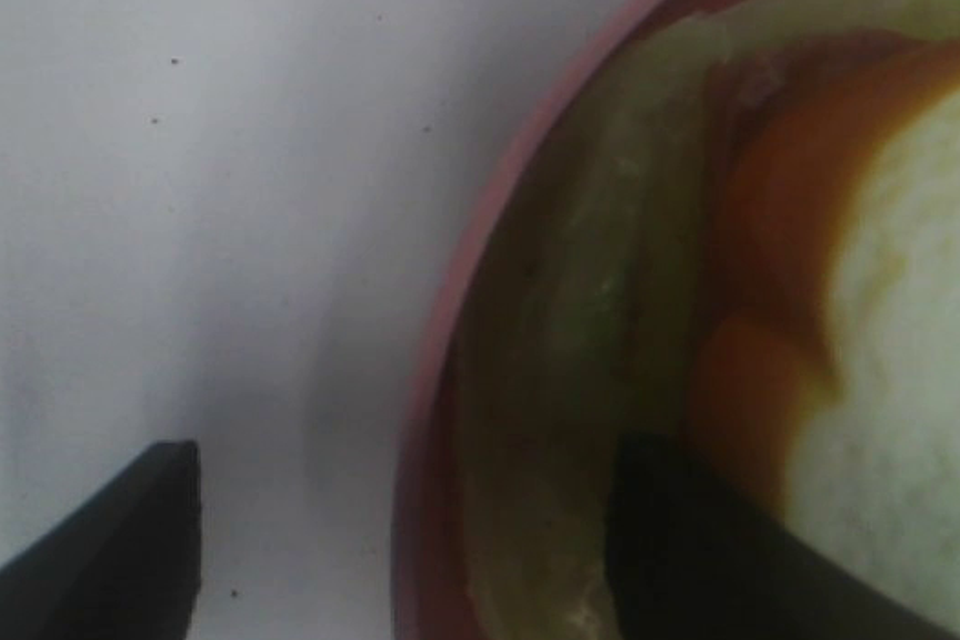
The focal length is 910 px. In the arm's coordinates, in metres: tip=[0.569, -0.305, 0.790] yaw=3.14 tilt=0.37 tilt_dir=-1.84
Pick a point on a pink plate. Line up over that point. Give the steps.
Pink plate: at (433, 467)
Spot straight below the gripper: (378, 447)
Gap right in the picture: about 0.005 m
Gap up in the picture: about 0.002 m
Picture right, in the arm's axes = (cos(yaw), sin(yaw)) = (cos(3.14), sin(3.14)) = (-1.000, 0.002)
Picture up, in the arm's axes = (-sin(yaw), cos(yaw)) = (-0.002, -1.000)
Move = gap right * picture right + gap up * picture up = 0.005 * (-1.000, 0.002) + 0.002 * (-0.002, -1.000) = (-0.005, -0.002) m
New position = tip + move = (0.569, -0.305) + (-0.005, -0.002) = (0.564, -0.307) m
Distance to move = sqrt((-0.005)^2 + (-0.002)^2) = 0.005 m
Lined up before the move (within 0.02 m)? 0.005 < 0.02, so yes
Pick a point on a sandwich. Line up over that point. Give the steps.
Sandwich: at (917, 412)
Spot straight below the gripper: (378, 447)
Gap right in the picture: about 0.057 m
Gap up in the picture: about 0.015 m
Picture right, in the arm's axes = (cos(yaw), sin(yaw)) = (cos(3.14), sin(3.14)) = (-1.000, 0.002)
Picture up, in the arm's axes = (-sin(yaw), cos(yaw)) = (-0.002, -1.000)
Move = gap right * picture right + gap up * picture up = 0.057 * (-1.000, 0.002) + 0.015 * (-0.002, -1.000) = (-0.057, -0.015) m
New position = tip + move = (0.569, -0.305) + (-0.057, -0.015) = (0.512, -0.320) m
Distance to move = sqrt((-0.057)^2 + (-0.015)^2) = 0.059 m
Lined up before the move (within 0.02 m)? 0.059 >= 0.02, so no
